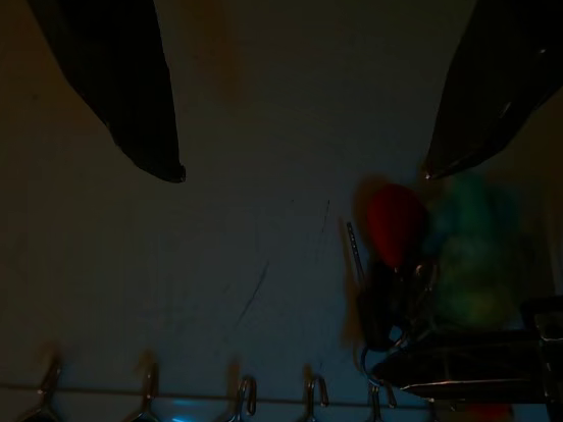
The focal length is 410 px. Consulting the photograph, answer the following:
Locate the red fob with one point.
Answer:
[392, 221]

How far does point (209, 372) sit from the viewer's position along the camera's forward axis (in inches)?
7.54

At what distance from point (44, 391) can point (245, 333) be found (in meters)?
0.091

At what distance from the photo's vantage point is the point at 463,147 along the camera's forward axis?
0.093m

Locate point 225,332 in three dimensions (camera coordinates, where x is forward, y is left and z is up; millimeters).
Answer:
(198, 28, -61)

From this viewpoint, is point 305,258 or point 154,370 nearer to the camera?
point 154,370

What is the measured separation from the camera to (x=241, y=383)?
0.196 meters

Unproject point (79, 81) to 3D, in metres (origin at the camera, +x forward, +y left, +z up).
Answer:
(0.071, 0.036, 0.023)

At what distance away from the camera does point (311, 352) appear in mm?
211

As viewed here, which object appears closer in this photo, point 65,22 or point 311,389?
point 65,22

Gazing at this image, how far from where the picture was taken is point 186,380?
187mm

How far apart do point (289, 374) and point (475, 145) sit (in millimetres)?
158

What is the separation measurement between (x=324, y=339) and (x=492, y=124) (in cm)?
16.1

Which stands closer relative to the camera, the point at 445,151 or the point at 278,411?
the point at 445,151

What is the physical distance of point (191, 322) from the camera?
193mm

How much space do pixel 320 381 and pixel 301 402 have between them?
15 mm

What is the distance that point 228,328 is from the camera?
19.9 cm

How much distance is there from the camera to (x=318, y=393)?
20.8 centimetres
